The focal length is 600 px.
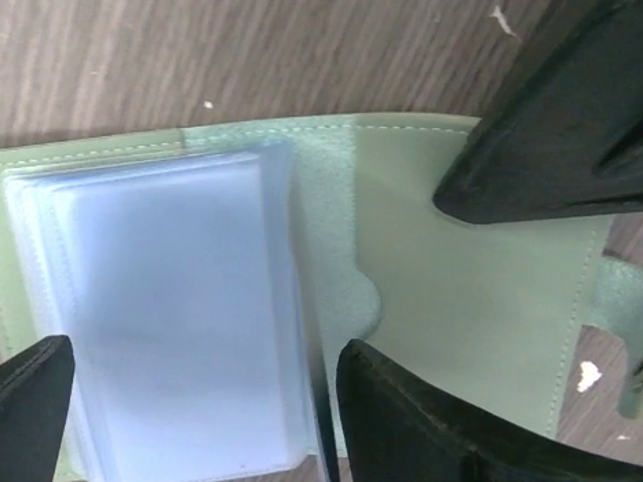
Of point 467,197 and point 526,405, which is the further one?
point 526,405

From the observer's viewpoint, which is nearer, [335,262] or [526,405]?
[335,262]

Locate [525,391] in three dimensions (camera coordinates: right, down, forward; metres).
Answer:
(0.059, 0.045, 0.185)

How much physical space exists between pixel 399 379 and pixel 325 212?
5.7 centimetres

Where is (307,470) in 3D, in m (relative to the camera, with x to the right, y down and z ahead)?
(-0.005, 0.075, 0.192)

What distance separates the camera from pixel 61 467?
17.7cm

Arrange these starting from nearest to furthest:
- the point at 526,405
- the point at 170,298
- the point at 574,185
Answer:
the point at 574,185 < the point at 170,298 < the point at 526,405

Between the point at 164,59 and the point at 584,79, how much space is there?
90 millimetres

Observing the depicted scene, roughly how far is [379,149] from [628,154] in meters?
0.055

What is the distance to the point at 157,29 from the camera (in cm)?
14.1

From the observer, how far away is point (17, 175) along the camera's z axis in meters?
0.146

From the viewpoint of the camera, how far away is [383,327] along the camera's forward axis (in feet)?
0.564

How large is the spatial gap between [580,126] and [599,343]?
90 mm

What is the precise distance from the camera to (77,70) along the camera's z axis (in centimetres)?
14.2

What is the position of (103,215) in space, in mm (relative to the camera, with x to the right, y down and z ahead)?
(-56, -7, 148)

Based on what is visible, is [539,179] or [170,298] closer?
[539,179]

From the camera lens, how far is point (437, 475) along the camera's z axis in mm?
87

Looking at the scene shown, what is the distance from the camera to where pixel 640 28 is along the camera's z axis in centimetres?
10.1

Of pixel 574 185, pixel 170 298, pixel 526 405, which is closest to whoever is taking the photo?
pixel 574 185

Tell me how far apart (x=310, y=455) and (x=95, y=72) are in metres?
0.131

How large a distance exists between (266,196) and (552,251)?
0.257 ft

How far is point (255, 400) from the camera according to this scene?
0.569 ft

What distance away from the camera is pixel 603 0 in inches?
3.82
